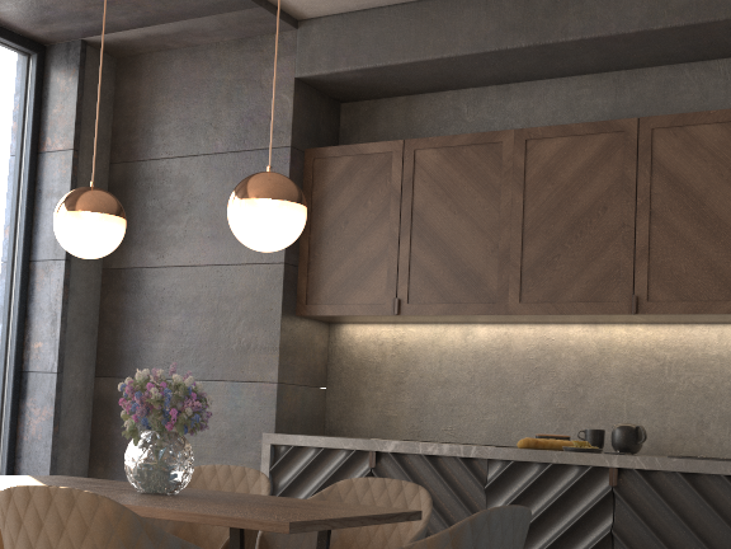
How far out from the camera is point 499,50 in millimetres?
5238

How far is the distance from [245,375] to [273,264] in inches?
22.7

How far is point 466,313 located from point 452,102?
1214 millimetres

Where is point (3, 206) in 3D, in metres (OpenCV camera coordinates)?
(-1.93, -0.36, 5.87)

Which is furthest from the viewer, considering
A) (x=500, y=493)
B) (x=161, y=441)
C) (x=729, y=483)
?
(x=500, y=493)

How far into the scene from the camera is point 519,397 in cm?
546

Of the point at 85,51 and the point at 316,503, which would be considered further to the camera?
the point at 85,51

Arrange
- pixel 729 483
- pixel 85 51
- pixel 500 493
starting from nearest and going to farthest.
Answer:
pixel 729 483
pixel 500 493
pixel 85 51

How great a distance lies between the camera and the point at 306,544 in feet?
12.5

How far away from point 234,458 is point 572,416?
167 cm

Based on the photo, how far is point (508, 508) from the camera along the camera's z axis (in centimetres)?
278

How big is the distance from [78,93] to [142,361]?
1.48 m

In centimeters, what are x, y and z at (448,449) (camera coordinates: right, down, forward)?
(36, 77, 494)

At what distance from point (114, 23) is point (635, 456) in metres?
3.35

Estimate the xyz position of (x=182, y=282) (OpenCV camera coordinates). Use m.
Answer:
(-0.97, 0.04, 5.89)

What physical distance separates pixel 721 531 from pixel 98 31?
3891 millimetres

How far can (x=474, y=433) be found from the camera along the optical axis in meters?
5.54

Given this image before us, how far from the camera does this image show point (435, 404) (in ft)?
18.5

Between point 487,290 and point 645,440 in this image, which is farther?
point 487,290

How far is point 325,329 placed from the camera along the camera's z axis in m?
5.97

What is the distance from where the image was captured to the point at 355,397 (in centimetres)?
587

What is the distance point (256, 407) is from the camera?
18.3 ft

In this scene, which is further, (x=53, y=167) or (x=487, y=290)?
(x=53, y=167)
